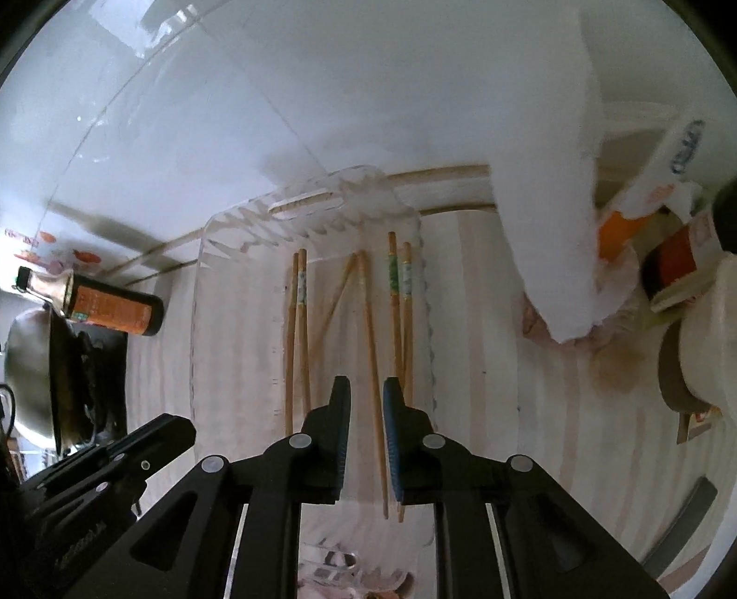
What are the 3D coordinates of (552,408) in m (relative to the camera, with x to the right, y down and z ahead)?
(0.143, 0.083, 0.178)

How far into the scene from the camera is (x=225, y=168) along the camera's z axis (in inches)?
7.41

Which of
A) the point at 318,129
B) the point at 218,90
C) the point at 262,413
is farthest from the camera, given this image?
the point at 262,413

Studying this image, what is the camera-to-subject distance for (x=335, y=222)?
25.0cm

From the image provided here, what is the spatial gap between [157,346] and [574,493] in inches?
20.00

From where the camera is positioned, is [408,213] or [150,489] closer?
[408,213]

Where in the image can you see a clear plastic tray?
(199, 294)

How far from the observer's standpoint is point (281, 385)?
249mm

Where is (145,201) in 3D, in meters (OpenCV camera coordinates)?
(-0.215, -0.098, 0.204)

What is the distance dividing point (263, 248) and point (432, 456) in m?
0.271

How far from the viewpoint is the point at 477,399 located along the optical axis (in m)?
0.198

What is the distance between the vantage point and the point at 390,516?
0.191 metres

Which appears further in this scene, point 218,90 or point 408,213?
point 408,213

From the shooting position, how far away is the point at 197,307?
30.9 centimetres

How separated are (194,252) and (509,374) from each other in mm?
359

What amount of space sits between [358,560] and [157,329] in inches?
14.94

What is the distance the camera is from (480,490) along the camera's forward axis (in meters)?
0.057

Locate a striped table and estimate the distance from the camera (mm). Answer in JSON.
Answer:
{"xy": [530, 368], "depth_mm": 191}

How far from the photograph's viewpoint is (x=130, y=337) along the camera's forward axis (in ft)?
1.160
